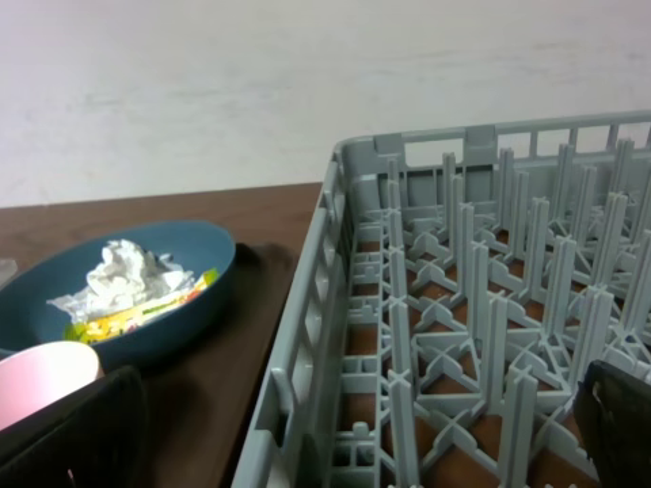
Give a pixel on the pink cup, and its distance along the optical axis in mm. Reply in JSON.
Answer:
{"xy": [4, 393], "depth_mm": 246}

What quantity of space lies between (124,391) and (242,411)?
0.718ft

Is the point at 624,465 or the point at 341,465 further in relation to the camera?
the point at 341,465

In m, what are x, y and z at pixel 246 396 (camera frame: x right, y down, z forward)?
(-0.054, 0.106, 0.309)

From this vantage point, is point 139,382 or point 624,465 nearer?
point 624,465

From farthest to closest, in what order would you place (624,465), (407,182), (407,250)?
1. (407,182)
2. (407,250)
3. (624,465)

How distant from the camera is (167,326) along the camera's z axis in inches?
12.55

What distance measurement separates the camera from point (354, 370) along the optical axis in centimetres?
31.1

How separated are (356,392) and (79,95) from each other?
1.812 ft

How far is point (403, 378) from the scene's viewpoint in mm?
191

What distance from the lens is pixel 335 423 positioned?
26.8 cm

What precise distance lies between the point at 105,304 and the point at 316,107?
33.9 cm

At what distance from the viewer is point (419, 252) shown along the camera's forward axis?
0.42 m

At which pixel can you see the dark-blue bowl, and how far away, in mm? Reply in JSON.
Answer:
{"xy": [201, 315], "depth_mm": 340}

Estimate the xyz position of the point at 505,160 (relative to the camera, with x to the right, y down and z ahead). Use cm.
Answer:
(18.1, -8.4, 43.0)

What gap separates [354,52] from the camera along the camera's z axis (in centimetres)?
52.6

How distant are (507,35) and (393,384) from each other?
0.47 metres

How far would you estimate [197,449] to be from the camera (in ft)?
0.93

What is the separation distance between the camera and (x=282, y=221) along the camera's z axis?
1.753 feet
